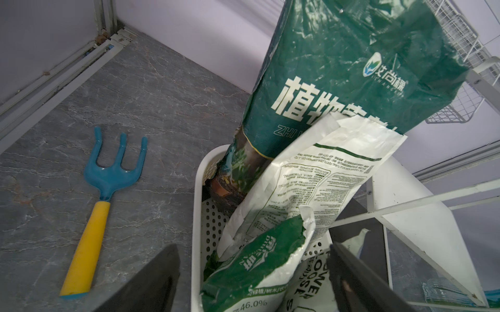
<question>The white basket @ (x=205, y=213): still ahead of the fingertips after they advance 0.4 meters in the direction they face? Reply YES or NO.</question>
<answer>NO</answer>
<question>Looking at the image, does the white basket sit to the right of the end effector? Reply YES or NO.</question>
<answer>NO</answer>
